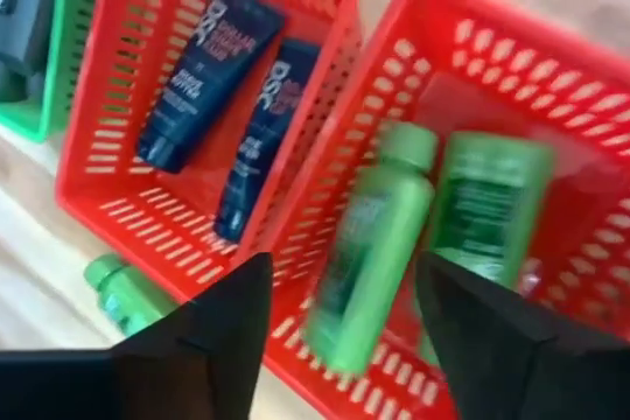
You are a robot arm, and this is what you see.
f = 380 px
Input: Hit the red basket @ 466,68 from its right side, as seen in the image: would it move toward the picture's middle?
Output: yes
Input: Moving sideways at a steady speed, the red basket @ 466,68 would exit the picture quickest by heading which way, right or left?
Output: right
